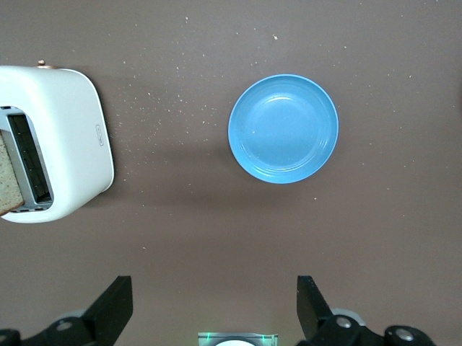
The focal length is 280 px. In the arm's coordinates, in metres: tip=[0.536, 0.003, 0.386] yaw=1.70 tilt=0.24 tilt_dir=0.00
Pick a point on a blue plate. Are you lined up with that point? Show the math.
Blue plate: at (283, 129)
Spot straight below the gripper: (233, 144)
Offset right in the image: about 0.092 m
Offset up in the image: about 0.024 m
Image right, in the arm's axes = (cos(yaw), sin(yaw)) = (cos(1.70), sin(1.70)) = (-0.129, 0.992)
Image up, in the arm's axes = (-sin(yaw), cos(yaw)) = (-0.992, -0.129)
Move = offset right * image right + offset up * image up = 0.092 * (-0.129, 0.992) + 0.024 * (-0.992, -0.129) = (-0.036, 0.088) m
Target = tip + move = (0.536, 0.003) + (-0.036, 0.088) = (0.500, 0.091) m
Distance to move = sqrt((-0.036)^2 + 0.088^2) = 0.095 m
Lined up (within 0.02 m)? 0.095 >= 0.02, so no
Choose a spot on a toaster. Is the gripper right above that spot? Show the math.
Toaster: at (53, 130)
Spot straight below the gripper: (233, 144)
Offset right in the image: about -0.241 m
Offset up in the image: about 0.055 m
Image right, in the arm's axes = (cos(yaw), sin(yaw)) = (cos(1.70), sin(1.70)) = (-0.129, 0.992)
Image up, in the arm's axes = (-sin(yaw), cos(yaw)) = (-0.992, -0.129)
Move = offset right * image right + offset up * image up = -0.241 * (-0.129, 0.992) + 0.055 * (-0.992, -0.129) = (-0.023, -0.246) m
Target = tip + move = (0.536, 0.003) + (-0.023, -0.246) = (0.513, -0.243) m
Distance to move = sqrt((-0.023)^2 + (-0.246)^2) = 0.247 m
Lined up (within 0.02 m)? 0.247 >= 0.02, so no
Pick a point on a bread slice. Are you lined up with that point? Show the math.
Bread slice: at (11, 200)
Spot straight below the gripper: (233, 144)
Offset right in the image: about -0.304 m
Offset up in the image: about -0.038 m
Image right, in the arm's axes = (cos(yaw), sin(yaw)) = (cos(1.70), sin(1.70)) = (-0.129, 0.992)
Image up, in the arm's axes = (-sin(yaw), cos(yaw)) = (-0.992, -0.129)
Move = offset right * image right + offset up * image up = -0.304 * (-0.129, 0.992) + (-0.038) * (-0.992, -0.129) = (0.077, -0.297) m
Target = tip + move = (0.536, 0.003) + (0.077, -0.297) = (0.613, -0.294) m
Distance to move = sqrt(0.077^2 + (-0.297)^2) = 0.307 m
Lined up (within 0.02 m)? 0.307 >= 0.02, so no
